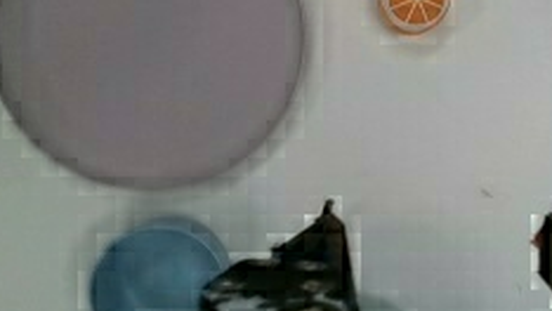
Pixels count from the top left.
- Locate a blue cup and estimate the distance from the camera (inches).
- x=149, y=274, 21.8 in
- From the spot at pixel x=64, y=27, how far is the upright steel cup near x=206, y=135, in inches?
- Can't see any upright steel cup
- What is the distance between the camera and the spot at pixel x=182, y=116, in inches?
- Around 21.8 in
